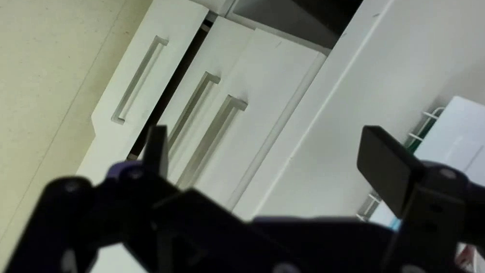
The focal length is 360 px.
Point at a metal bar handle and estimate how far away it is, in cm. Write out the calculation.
Pixel: (159, 41)
Opposite edges: (116, 122), (162, 38)
Span in pixels = √((162 − 116)² + (122 − 38)²) = 96 px
Real span ≈ 26.0 cm
Depth = focal length × real span / span in pixels = 360 × 26.0 / 96 = 97.5 cm
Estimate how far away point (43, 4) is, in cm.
118.3
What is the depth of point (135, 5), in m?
1.28
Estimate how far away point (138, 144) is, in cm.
89.7
